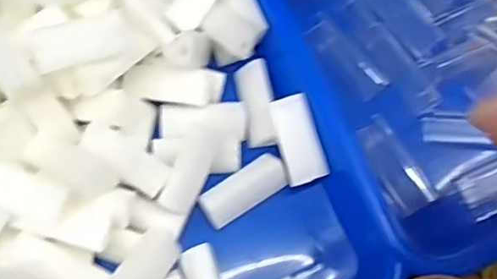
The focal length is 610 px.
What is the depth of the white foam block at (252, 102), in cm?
33.2
